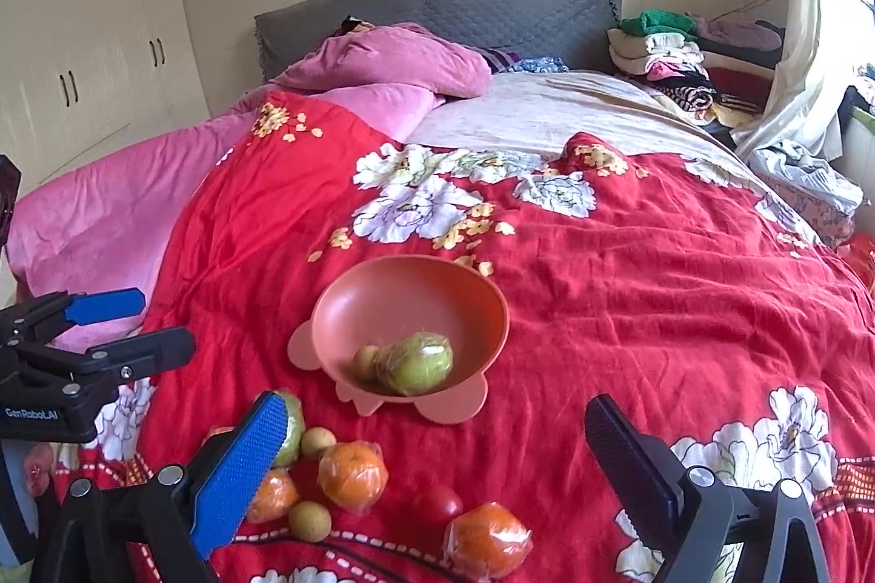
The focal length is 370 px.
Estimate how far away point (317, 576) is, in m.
0.158
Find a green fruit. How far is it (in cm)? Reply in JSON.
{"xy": [410, 367], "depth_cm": 23.7}
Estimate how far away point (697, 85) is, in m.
1.080
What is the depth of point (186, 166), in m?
0.414
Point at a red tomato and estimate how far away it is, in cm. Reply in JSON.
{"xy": [440, 504], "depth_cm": 17.8}
